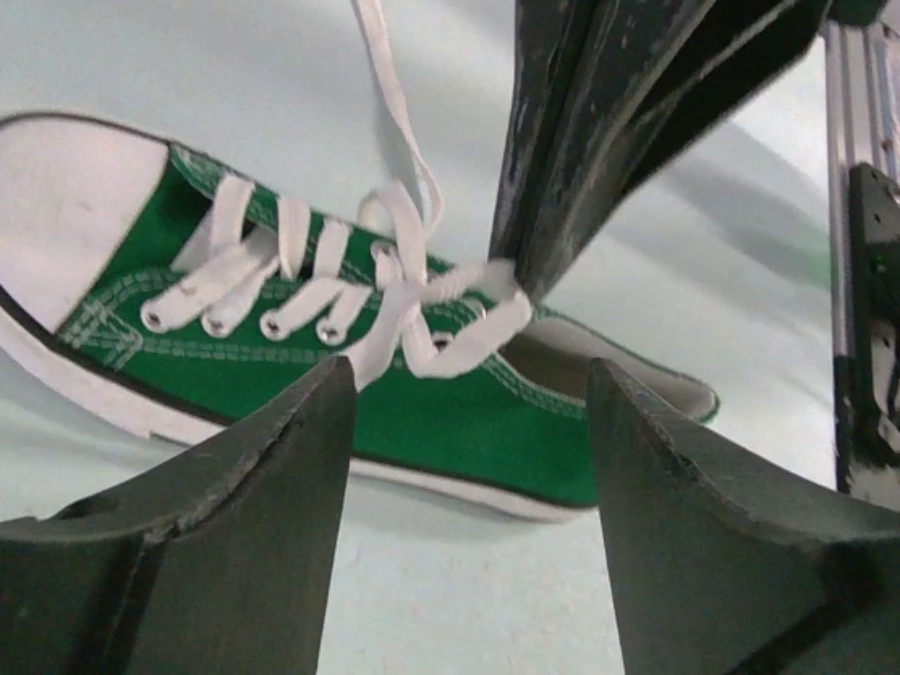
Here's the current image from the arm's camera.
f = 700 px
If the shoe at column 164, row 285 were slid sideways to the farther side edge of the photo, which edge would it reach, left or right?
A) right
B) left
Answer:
A)
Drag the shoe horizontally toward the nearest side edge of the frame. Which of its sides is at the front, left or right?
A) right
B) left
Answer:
B)
